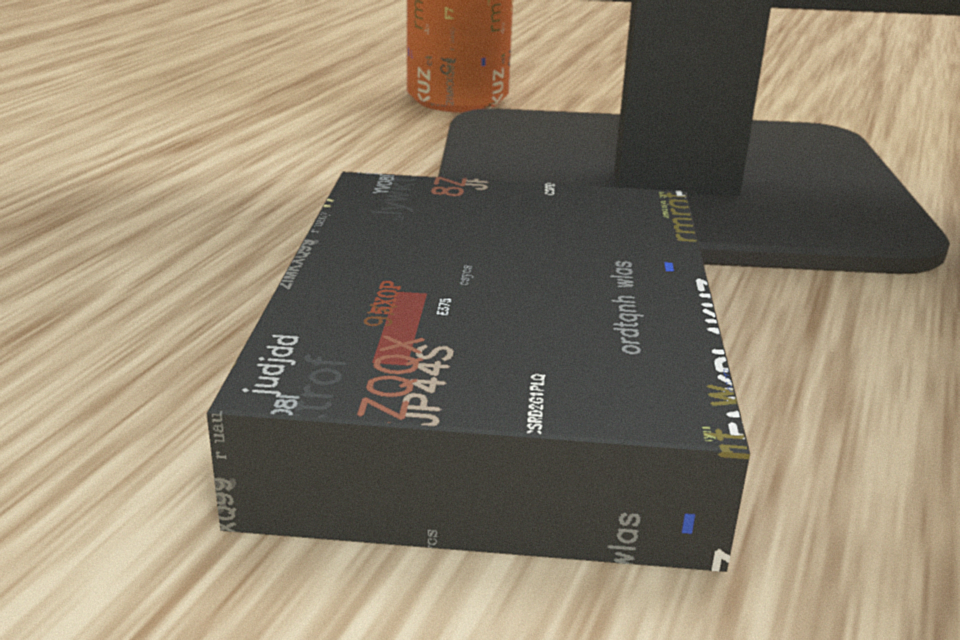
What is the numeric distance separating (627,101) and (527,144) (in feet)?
0.266

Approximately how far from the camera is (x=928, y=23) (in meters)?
0.826

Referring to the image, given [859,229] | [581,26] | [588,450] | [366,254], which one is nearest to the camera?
[588,450]

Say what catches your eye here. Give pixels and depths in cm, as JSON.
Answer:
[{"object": "box", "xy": [489, 379], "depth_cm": 26.7}]

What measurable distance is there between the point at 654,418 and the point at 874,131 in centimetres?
39.5

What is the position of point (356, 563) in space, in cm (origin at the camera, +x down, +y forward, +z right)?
(6.2, 26.1, -3.1)

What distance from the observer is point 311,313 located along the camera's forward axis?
0.967 ft

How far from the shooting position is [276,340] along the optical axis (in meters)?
0.281

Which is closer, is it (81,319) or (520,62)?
(81,319)

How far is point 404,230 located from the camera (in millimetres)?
347

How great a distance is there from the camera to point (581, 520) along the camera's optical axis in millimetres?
257

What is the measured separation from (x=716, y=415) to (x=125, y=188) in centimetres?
32.2

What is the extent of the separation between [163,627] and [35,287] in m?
0.192

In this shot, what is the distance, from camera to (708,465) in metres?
0.246

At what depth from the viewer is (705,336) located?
290 mm

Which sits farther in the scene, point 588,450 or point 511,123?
point 511,123

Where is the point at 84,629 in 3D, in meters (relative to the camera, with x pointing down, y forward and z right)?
(0.072, 0.239, -0.092)

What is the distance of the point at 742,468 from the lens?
0.246m
